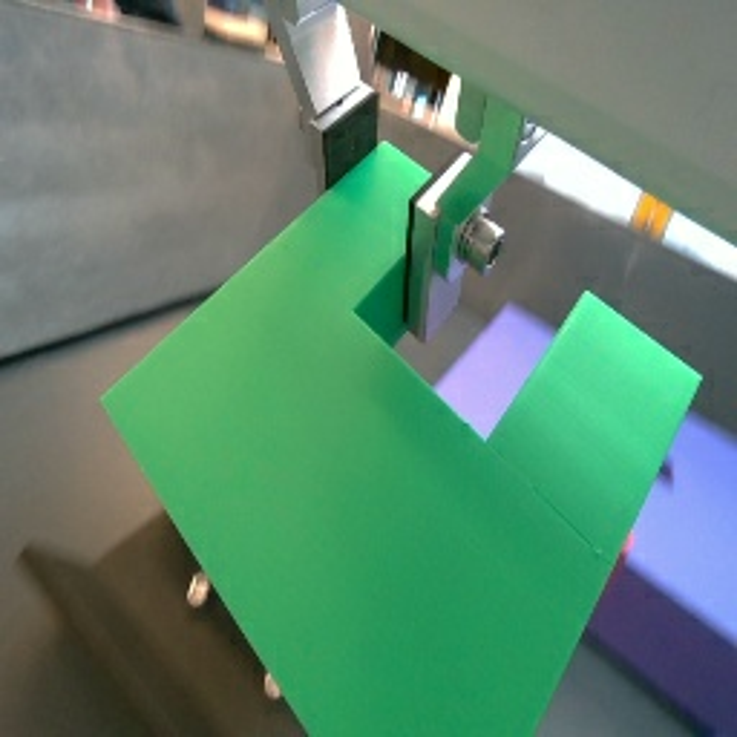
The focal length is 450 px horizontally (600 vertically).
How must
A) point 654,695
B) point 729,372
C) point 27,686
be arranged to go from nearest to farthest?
point 27,686 < point 654,695 < point 729,372

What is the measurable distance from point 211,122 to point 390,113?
0.784 ft

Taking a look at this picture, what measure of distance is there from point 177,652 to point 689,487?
0.35 meters

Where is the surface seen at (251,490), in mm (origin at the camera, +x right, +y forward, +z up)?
(-23, 93, -19)

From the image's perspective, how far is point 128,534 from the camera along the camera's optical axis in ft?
0.79

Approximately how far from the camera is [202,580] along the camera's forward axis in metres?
0.22

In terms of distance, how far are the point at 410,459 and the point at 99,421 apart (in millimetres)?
262

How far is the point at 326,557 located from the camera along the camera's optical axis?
0.09 meters

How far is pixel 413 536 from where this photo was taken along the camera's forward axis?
0.291ft

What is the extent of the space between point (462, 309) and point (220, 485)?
53.4cm

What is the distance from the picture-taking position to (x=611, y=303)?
51.0cm

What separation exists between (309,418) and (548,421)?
53 millimetres

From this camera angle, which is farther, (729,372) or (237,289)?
(729,372)

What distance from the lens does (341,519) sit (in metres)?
0.09

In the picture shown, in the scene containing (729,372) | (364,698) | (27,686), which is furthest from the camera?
(729,372)

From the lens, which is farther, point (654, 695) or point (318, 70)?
point (654, 695)

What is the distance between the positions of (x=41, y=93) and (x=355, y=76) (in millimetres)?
340

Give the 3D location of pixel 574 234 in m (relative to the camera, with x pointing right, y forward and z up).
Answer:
(0.248, 0.518, 0.116)

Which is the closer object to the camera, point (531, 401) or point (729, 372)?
point (531, 401)

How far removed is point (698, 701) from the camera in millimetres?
251

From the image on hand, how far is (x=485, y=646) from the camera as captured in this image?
80mm

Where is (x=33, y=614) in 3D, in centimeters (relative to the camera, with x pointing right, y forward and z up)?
(-14.7, 20.0, -8.3)

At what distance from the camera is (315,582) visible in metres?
0.09
